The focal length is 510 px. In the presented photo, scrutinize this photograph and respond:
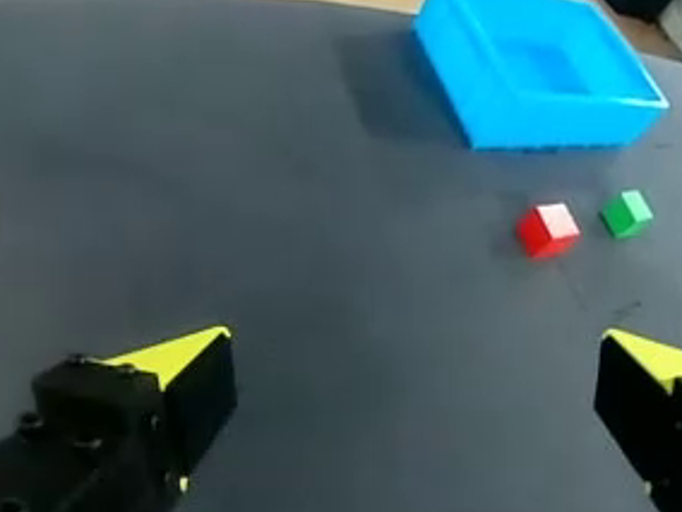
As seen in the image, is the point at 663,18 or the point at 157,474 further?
the point at 663,18

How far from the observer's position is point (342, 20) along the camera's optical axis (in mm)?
433

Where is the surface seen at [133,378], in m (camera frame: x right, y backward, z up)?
(-0.038, -0.086, -0.024)

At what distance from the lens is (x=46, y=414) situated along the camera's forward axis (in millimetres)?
77

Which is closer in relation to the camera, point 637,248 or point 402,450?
point 402,450

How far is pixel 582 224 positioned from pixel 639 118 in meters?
0.144

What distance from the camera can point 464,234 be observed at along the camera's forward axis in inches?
13.55

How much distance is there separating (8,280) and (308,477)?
0.185 meters

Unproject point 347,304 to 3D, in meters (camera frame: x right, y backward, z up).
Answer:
(0.003, -0.292, -0.028)

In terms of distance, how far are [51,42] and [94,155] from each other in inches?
4.73

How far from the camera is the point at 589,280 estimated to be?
36.1 centimetres

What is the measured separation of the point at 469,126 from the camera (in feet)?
1.295

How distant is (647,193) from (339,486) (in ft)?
1.355

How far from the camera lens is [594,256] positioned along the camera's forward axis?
377 mm

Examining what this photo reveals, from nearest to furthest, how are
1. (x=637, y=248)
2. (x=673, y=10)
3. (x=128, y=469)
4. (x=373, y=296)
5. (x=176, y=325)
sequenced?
(x=128, y=469), (x=176, y=325), (x=373, y=296), (x=637, y=248), (x=673, y=10)

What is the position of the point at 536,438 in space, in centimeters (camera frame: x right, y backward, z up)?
(11.4, -28.2, -11.7)

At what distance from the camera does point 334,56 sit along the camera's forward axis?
40.3 cm

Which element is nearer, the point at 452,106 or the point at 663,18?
the point at 452,106

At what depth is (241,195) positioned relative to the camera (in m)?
0.306

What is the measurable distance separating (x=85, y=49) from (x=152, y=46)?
0.054m

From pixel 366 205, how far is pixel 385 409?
0.134 meters

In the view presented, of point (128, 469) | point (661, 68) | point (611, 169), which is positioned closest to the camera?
point (128, 469)

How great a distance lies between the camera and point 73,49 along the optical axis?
0.318 m
